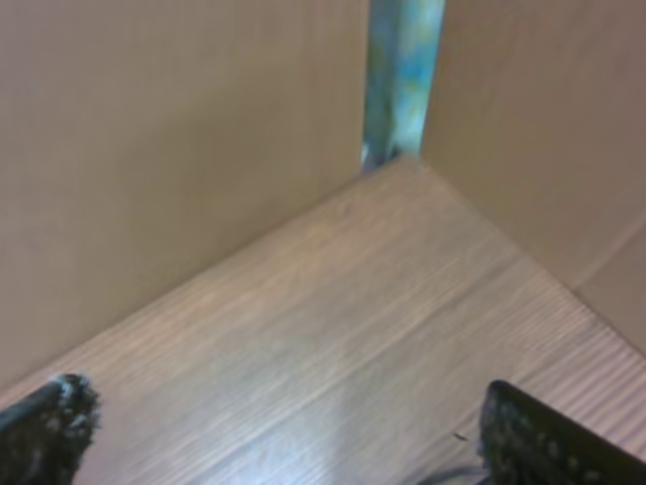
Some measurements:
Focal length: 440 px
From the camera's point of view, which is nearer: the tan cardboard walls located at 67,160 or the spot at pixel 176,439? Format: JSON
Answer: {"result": "tan cardboard walls located at 67,160"}
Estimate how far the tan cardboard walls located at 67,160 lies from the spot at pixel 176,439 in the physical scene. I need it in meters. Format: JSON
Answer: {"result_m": 0.247}
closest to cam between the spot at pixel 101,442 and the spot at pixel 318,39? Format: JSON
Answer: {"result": "spot at pixel 318,39"}
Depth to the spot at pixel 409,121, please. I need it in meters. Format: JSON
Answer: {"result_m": 0.472}
